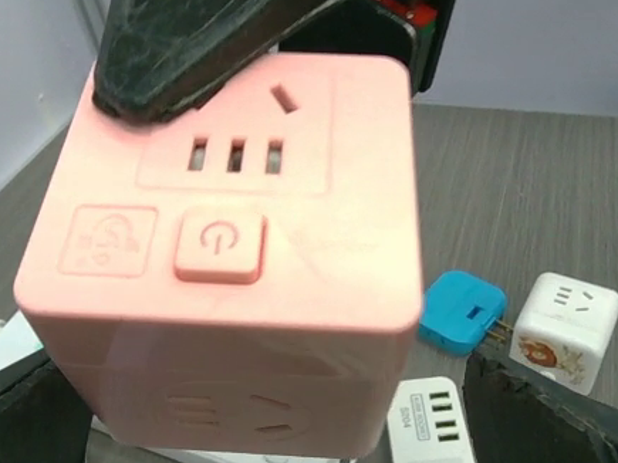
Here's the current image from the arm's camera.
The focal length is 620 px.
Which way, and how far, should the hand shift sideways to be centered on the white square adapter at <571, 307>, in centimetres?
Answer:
From here, 18.8 cm to the right.
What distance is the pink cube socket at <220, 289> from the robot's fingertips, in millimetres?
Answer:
Around 64 mm to the pink cube socket at <220, 289>.
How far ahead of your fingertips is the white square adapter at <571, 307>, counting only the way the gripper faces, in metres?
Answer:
Looks like 0.167 m.
